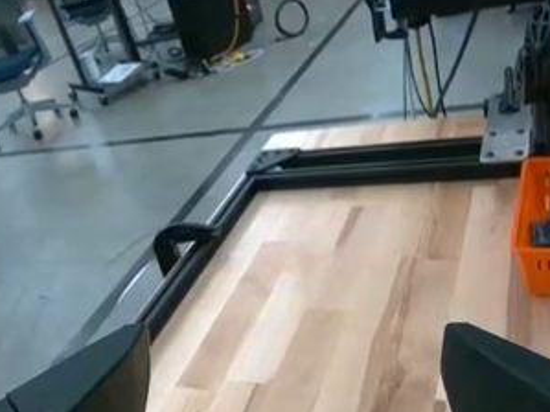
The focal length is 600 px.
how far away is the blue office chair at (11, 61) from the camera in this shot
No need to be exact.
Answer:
422 centimetres from the camera.
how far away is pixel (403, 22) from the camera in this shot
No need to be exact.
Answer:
106 centimetres from the camera.
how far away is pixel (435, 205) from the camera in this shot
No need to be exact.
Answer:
67 centimetres from the camera.
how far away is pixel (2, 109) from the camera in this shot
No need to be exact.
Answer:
528 centimetres from the camera.
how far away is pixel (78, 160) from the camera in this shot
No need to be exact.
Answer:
385 centimetres from the camera.
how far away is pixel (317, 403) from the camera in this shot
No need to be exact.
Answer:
46 centimetres from the camera.
